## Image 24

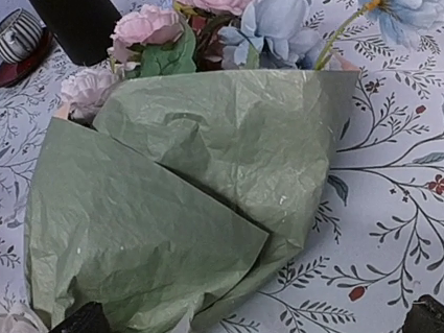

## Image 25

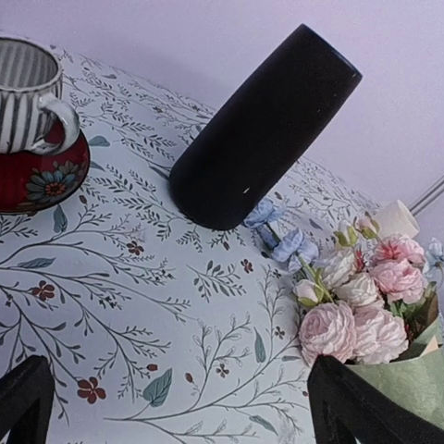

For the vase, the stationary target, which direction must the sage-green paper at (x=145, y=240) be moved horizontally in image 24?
left
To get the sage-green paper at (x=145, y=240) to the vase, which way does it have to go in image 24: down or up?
up
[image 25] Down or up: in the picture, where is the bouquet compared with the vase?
down
